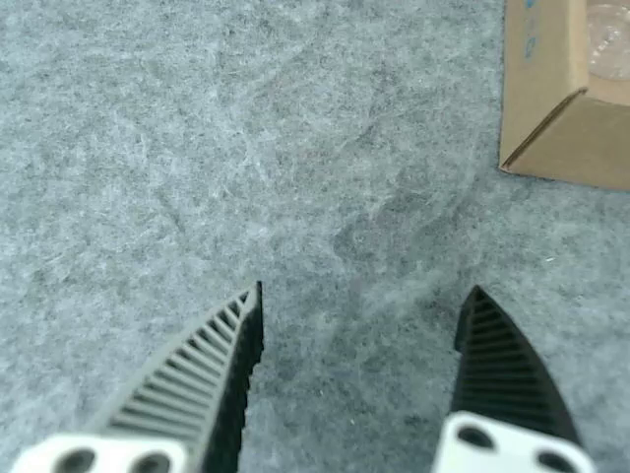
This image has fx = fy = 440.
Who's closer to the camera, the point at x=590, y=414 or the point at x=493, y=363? the point at x=493, y=363
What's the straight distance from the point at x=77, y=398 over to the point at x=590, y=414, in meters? 0.170 m
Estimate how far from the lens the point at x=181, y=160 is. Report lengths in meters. 0.175 m
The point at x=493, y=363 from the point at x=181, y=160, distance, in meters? 0.133 m
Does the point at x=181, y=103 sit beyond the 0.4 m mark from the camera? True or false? false
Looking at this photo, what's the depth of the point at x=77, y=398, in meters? 0.150 m
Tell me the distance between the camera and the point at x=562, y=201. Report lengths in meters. 0.166 m
